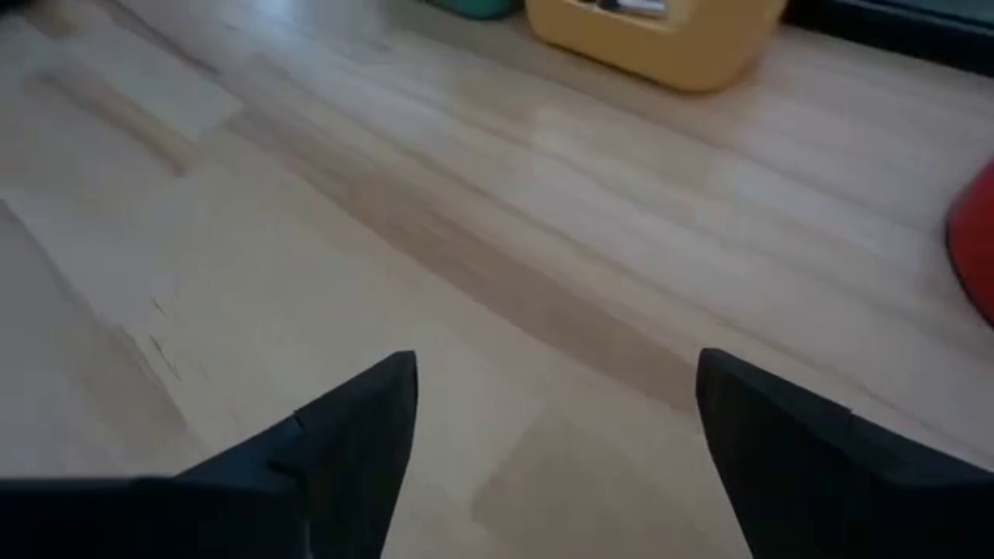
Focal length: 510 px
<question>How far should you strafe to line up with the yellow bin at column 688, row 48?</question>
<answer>Right 3.3in</answer>
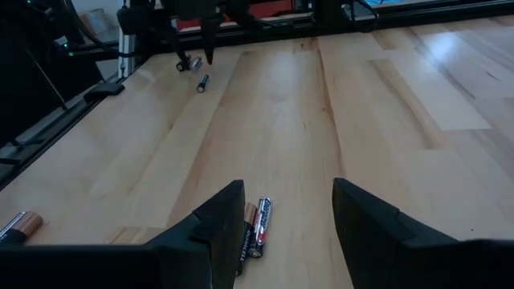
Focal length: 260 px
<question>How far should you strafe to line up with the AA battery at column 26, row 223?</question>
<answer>Left 7.7in</answer>
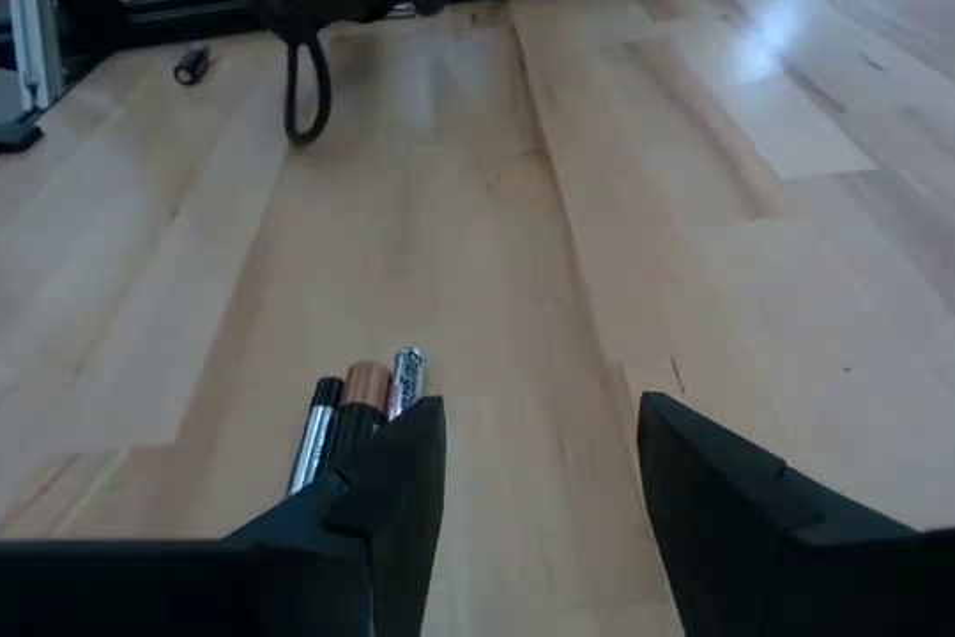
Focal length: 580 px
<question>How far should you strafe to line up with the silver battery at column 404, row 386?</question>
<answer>Left 1.3in</answer>
